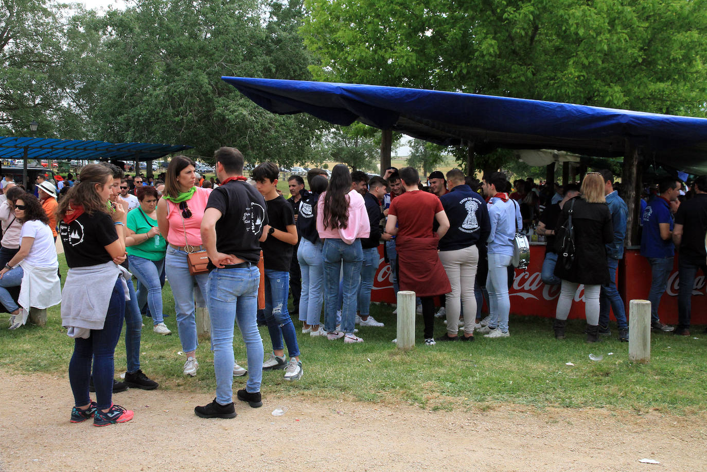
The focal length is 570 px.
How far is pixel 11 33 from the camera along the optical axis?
34156 millimetres

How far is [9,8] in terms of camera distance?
3353cm

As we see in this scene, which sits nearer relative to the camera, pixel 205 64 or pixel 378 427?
pixel 378 427

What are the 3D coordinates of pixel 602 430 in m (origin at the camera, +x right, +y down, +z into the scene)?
(1.75, 1.37, 3.99)

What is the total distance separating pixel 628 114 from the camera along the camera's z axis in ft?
21.0

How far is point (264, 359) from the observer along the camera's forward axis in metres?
5.46

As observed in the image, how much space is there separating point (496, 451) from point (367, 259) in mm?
3621

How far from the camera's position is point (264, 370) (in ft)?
16.9

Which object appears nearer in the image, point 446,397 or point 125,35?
point 446,397

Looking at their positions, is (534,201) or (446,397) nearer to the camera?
(446,397)

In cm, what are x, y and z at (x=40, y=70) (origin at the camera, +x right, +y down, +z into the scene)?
(-1934, -1024, 3512)

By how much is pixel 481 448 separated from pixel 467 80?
11.8m

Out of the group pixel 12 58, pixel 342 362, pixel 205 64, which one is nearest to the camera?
pixel 342 362

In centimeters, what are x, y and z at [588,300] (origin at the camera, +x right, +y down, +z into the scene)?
(263, 72, 636)

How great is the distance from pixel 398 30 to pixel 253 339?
1185cm

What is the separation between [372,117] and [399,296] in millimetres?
2837

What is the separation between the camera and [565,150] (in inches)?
472

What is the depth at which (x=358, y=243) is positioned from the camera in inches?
242

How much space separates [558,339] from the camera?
6637 millimetres

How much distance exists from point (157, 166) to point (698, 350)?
250 feet

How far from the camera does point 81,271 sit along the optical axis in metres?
3.80

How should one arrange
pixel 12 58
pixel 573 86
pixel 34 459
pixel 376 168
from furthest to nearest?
pixel 376 168 > pixel 12 58 > pixel 573 86 > pixel 34 459

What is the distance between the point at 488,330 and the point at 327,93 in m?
3.49
